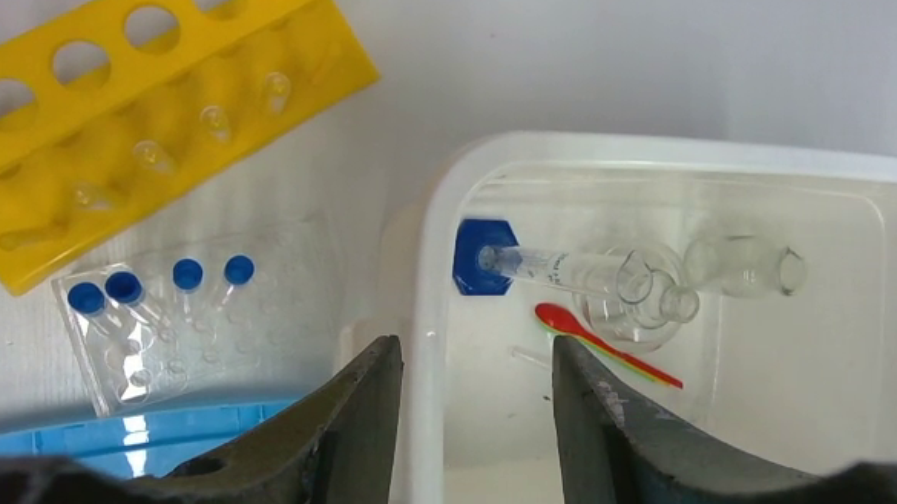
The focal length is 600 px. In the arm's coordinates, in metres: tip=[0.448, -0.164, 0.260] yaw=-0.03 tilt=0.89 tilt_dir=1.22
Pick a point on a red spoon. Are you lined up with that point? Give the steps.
Red spoon: pixel (557, 317)
Going straight down, the gripper lands at: (401, 314)
Gap right in the picture ≈ 0.155 m
Gap up in the picture ≈ -0.029 m
Picture right, in the arm's axes = (cos(yaw), sin(yaw)) = (cos(-0.03), sin(-0.03)) = (1.000, -0.030)
Picture up, in the arm's axes = (-sin(yaw), cos(yaw)) = (0.030, 1.000)
Move = gap right × picture right + gap up × picture up = 0.155 × (1.000, -0.030) + (-0.029) × (0.030, 1.000) = (0.154, -0.034) m
Target = tip + move = (0.448, -0.164) + (0.154, -0.034) = (0.602, -0.198) m
Length of the move = √(0.154² + (-0.034)²) = 0.158 m
Lined up (within 0.02 m)? 0.158 ≥ 0.02, so no
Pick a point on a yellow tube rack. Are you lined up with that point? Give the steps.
Yellow tube rack: pixel (183, 103)
Going straight down, the gripper lands at: (401, 314)
Gap right in the picture ≈ -0.083 m
Gap up in the picture ≈ 0.104 m
Picture right, in the arm's axes = (cos(yaw), sin(yaw)) = (cos(-0.03), sin(-0.03)) = (1.000, -0.030)
Picture up, in the arm's axes = (-sin(yaw), cos(yaw)) = (0.030, 1.000)
Move = gap right × picture right + gap up × picture up = -0.083 × (1.000, -0.030) + 0.104 × (0.030, 1.000) = (-0.080, 0.106) m
Target = tip + move = (0.448, -0.164) + (-0.080, 0.106) = (0.368, -0.058) m
Length of the move = √((-0.080)² + 0.106²) = 0.133 m
Lined up (within 0.02 m)? 0.133 ≥ 0.02, so no
